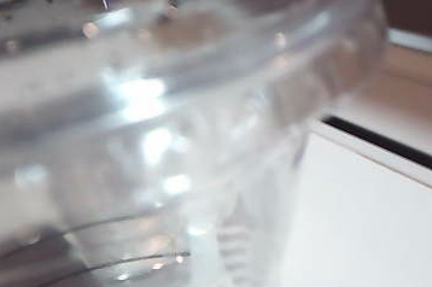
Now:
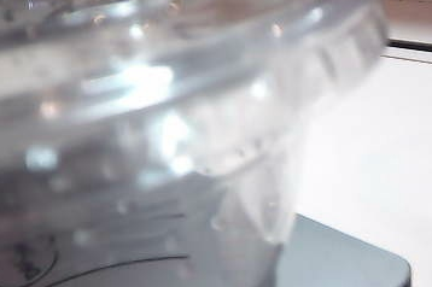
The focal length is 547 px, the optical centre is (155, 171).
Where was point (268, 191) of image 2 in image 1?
out of view
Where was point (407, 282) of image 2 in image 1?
out of view
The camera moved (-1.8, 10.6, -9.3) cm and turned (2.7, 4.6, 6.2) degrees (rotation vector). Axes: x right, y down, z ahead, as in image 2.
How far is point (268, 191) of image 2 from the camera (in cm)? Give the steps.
Match in image 1: out of view, so can't triangulate
Depth by eye ≈ 34.3 cm
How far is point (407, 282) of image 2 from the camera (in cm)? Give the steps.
Match in image 1: out of view, so can't triangulate
Depth by eye ≈ 23.4 cm
